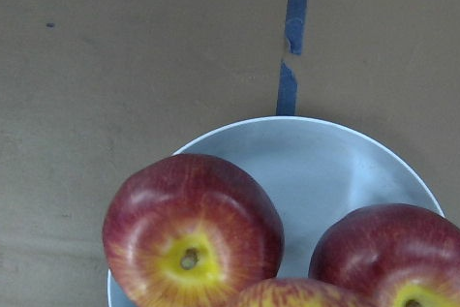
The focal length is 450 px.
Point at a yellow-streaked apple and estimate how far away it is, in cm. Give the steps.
Position in the image: (194, 229)
Edge pixels: (126, 293), (255, 180)
Apparent size = √((255 - 126)² + (293 - 180)²) = 171 px
Real size ≈ 7.0 cm
Distance from the camera = focal length · real size / apparent size = 450 · 7.0 / 171 = 18.4 cm
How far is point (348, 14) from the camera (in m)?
0.234
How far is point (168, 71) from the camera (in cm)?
23.8
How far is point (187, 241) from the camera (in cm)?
17.8
